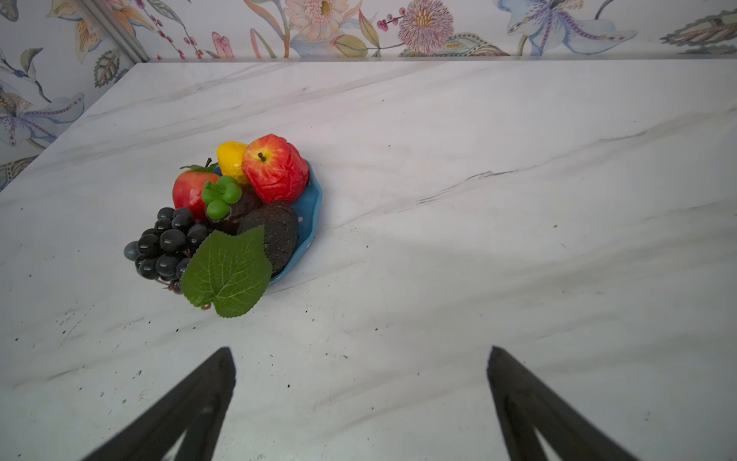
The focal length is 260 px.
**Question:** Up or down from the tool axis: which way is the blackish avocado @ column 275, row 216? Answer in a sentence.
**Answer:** In the gripper frame, pointing straight at the blackish avocado @ column 275, row 216 requires the gripper to move down.

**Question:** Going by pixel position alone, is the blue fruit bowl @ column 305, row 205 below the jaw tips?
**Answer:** No.

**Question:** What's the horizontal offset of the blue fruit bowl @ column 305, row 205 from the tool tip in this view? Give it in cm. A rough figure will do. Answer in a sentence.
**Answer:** Lining my fingers up with the blue fruit bowl takes a sideways move of 7 cm left.

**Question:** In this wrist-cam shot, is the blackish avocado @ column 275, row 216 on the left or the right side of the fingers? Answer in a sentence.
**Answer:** The lateral correction needed for the blackish avocado @ column 275, row 216 is to the left.

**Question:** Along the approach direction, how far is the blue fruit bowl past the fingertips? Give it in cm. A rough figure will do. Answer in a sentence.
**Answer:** To be level with the blue fruit bowl, the gripper must still advance 23 cm.

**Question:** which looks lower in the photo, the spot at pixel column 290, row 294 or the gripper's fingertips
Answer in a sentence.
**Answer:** The gripper's fingertips are lower in the photo.

